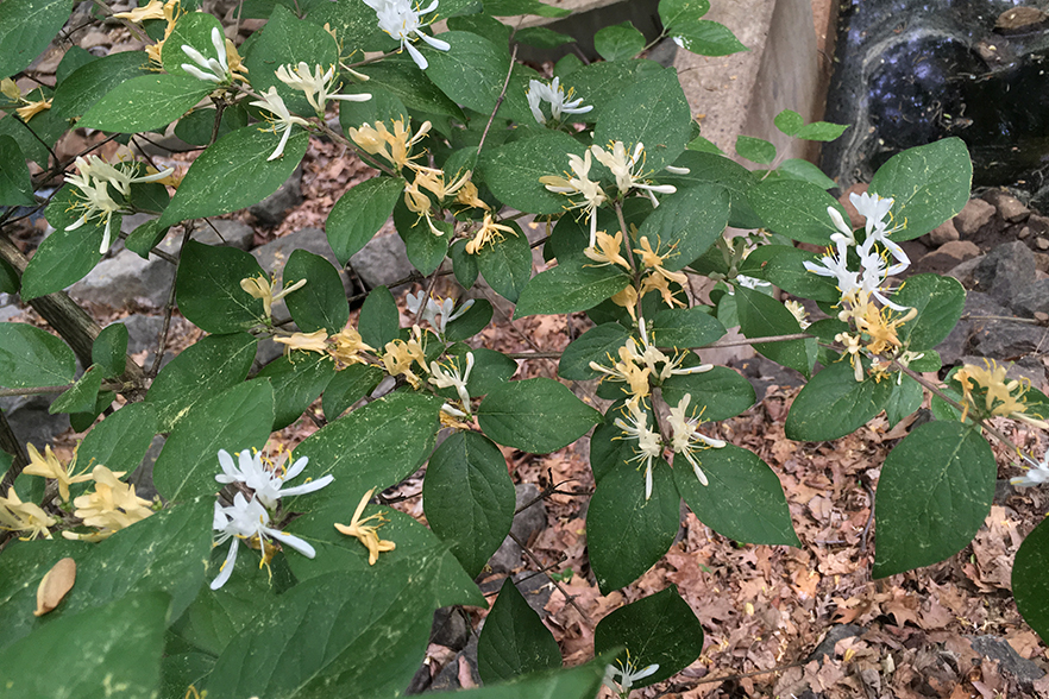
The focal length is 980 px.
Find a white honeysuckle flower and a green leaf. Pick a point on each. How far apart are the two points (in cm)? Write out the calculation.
White honeysuckle flower: at (267, 477), depth ~ 35.2 cm
Green leaf: at (931, 496), depth ~ 37.1 cm
Offset across the image ~ 24.6 cm
Depth offset = 37.1 - 35.2 = 1.9 cm
Distance = sqrt(offset across the image**2 + depth offset**2) = sqrt(24.6**2 + 1.9**2) = 24.7 cm
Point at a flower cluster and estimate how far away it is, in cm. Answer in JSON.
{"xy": [867, 287], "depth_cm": 42.5}
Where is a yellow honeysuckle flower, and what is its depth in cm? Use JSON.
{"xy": [368, 530], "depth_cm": 34.8}
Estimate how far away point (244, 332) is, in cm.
50.1
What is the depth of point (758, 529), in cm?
40.5
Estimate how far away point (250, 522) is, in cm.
34.7
